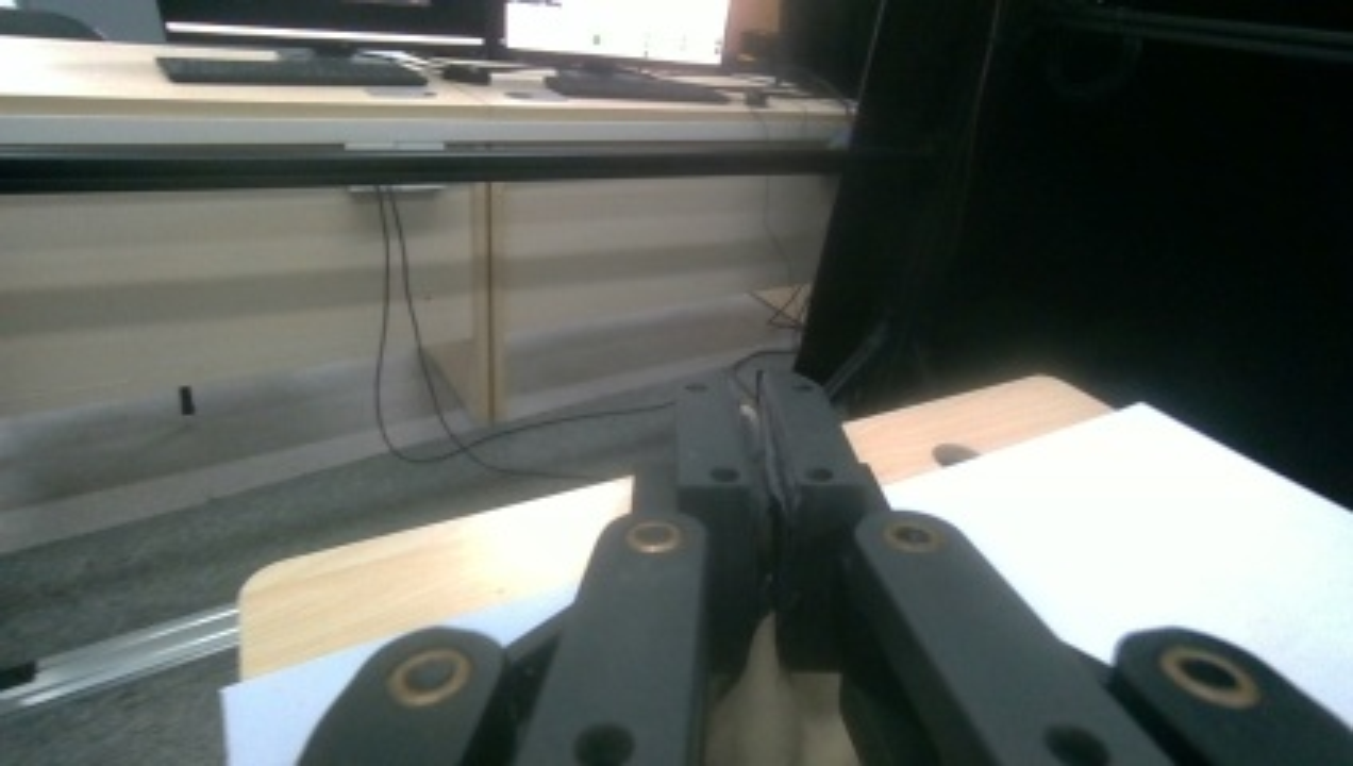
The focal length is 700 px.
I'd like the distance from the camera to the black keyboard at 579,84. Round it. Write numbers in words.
one hundred fifty-four centimetres
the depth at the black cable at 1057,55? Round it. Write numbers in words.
one hundred thirty-seven centimetres
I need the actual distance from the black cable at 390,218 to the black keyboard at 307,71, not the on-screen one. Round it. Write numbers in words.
thirty-one centimetres
